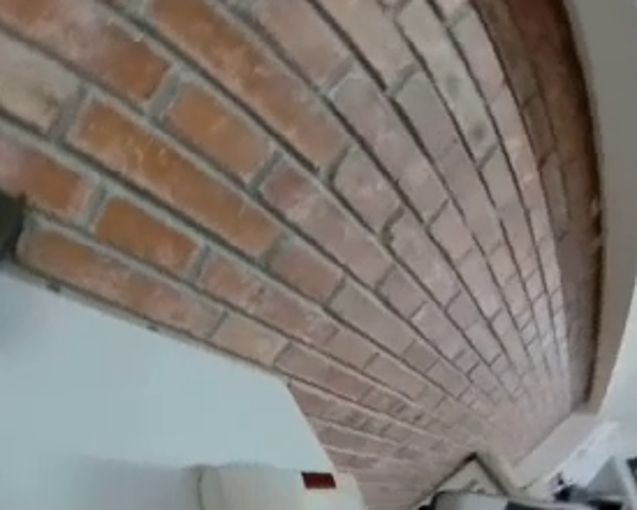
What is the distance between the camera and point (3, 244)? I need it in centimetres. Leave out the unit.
20.3
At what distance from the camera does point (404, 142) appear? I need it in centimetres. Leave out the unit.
43.7
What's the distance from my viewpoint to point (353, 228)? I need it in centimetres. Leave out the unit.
45.2
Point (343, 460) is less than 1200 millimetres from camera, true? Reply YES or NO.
YES.
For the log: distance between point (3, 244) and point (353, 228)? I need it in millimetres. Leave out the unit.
369
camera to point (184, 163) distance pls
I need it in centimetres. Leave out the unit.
32.0
